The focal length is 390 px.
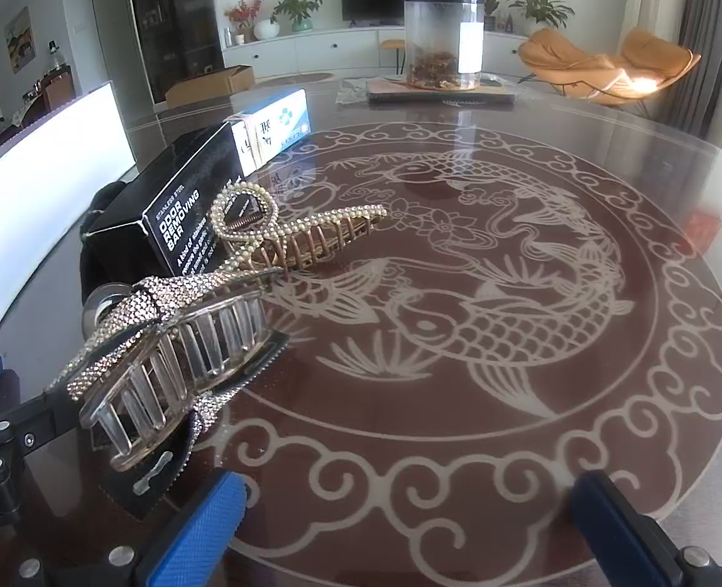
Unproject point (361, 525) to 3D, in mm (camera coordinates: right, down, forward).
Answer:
(-1, 67, 98)

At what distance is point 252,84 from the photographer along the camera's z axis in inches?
100.91

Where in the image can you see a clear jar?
(444,43)

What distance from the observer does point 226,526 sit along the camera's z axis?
0.294 ft

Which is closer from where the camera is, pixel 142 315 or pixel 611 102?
pixel 142 315

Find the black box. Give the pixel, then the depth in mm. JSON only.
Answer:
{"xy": [174, 212], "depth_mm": 144}

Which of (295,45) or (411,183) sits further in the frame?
(295,45)

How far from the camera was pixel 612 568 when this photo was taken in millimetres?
61

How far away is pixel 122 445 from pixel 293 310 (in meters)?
0.09

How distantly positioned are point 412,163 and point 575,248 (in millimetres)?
126

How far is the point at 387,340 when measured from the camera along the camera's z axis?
0.483ft

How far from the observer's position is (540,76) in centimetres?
152.1

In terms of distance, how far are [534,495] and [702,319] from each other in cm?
13.9

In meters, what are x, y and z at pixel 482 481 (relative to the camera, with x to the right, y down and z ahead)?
(0.037, 0.057, 0.104)

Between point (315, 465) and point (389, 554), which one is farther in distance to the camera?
point (315, 465)

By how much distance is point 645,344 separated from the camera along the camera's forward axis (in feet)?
0.44

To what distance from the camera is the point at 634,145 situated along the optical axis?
1.003 ft

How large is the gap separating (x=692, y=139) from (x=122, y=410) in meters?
0.65

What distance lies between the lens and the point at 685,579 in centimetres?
3.9
